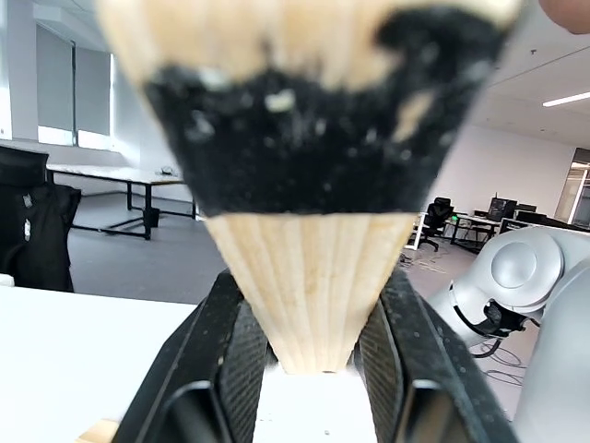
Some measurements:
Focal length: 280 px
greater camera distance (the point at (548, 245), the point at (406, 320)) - The point at (548, 245)
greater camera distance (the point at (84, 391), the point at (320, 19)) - The point at (84, 391)
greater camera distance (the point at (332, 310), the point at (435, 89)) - The point at (332, 310)
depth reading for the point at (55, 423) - 0.326 m
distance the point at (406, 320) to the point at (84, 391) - 0.483 m
